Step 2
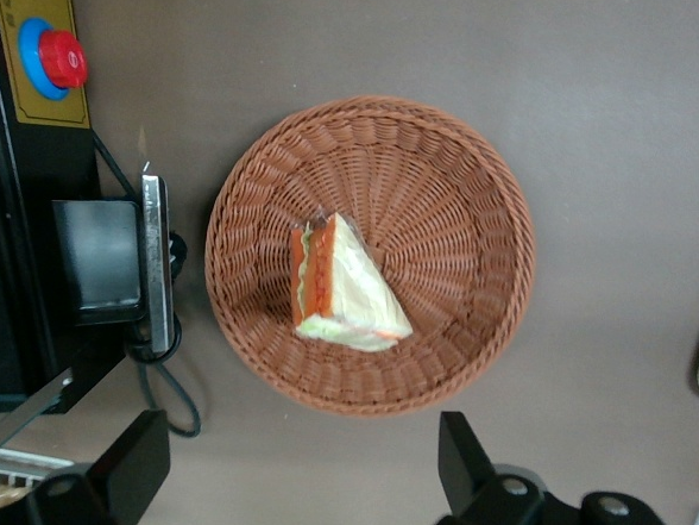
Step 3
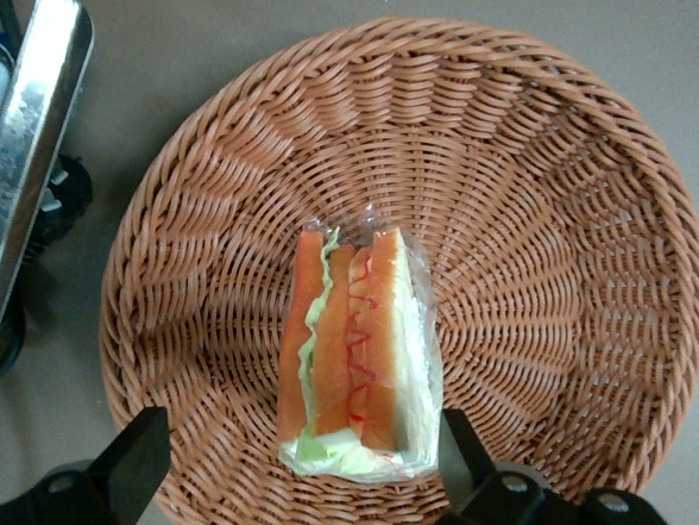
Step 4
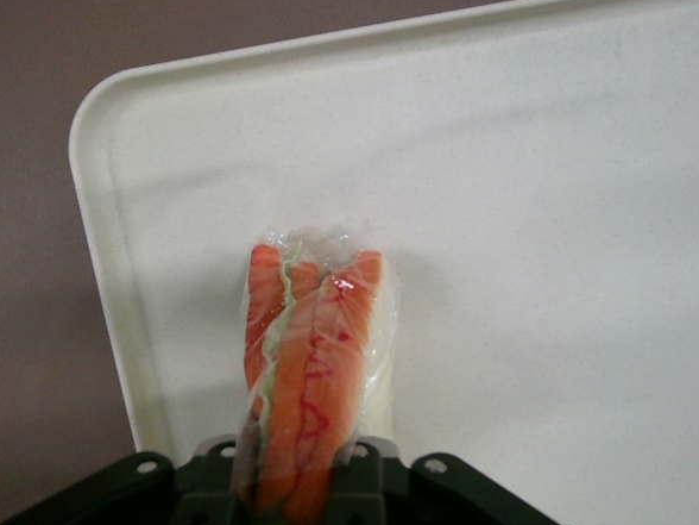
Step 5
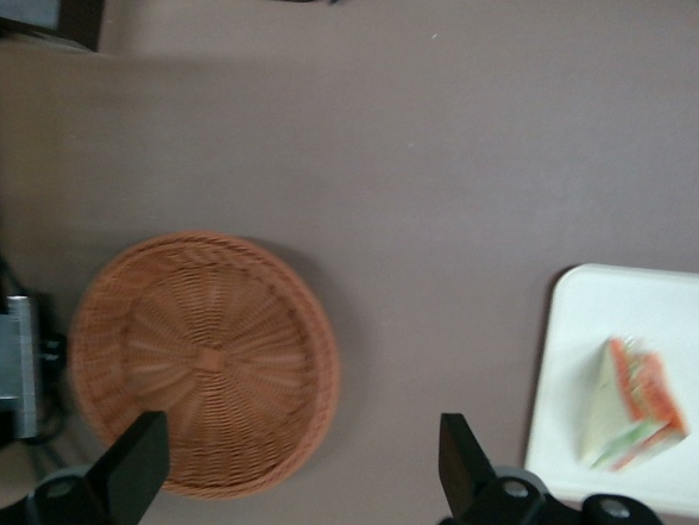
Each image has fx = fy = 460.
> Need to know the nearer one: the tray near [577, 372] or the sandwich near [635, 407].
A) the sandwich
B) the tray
A)
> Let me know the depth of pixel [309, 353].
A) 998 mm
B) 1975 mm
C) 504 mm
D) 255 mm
C)
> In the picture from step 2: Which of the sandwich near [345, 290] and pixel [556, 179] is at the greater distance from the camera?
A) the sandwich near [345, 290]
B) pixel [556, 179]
B)
